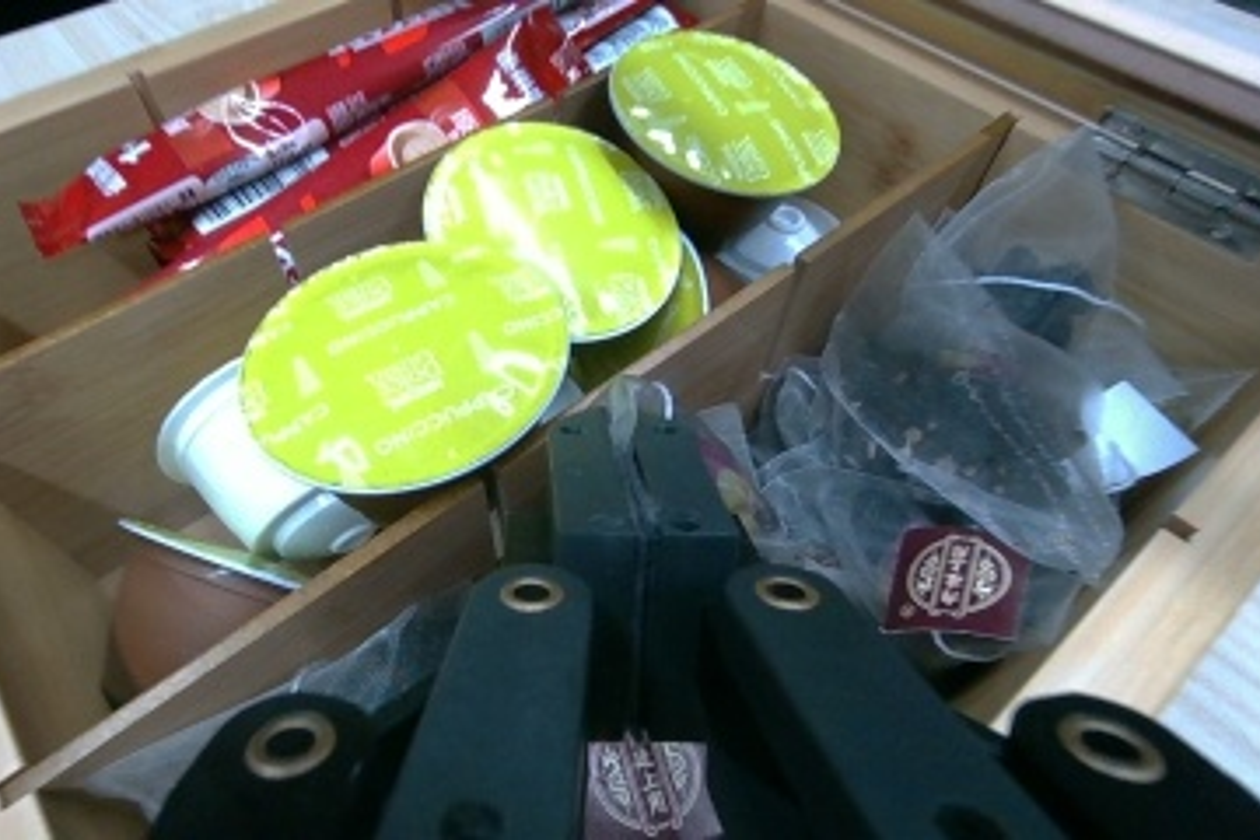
Prompt: Name the smaller of the two real objects: the lid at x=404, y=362 or the tag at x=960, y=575.
Response: The tag.

Prompt: In terms of the image's left and right, which way does the lid go to reach the tag?
Response: Right.

Prompt: Please state whether the lid is down or up from the tag in the image frame.
Response: Up.

